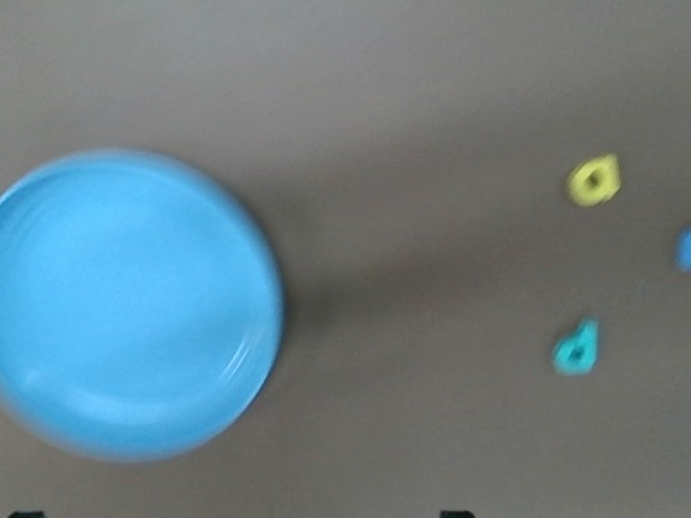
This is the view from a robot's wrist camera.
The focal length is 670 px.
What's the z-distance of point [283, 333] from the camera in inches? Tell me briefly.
17.2 inches, roughly.

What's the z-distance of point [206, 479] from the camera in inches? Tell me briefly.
18.2 inches, roughly.

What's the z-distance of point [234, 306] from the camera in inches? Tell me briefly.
16.5 inches, roughly.

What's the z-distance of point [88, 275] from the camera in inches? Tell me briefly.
16.1 inches, roughly.

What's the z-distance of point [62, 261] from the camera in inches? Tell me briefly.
15.9 inches, roughly.

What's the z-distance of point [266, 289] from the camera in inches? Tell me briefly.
16.0 inches, roughly.

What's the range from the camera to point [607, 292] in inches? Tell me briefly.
Around 17.6 inches.

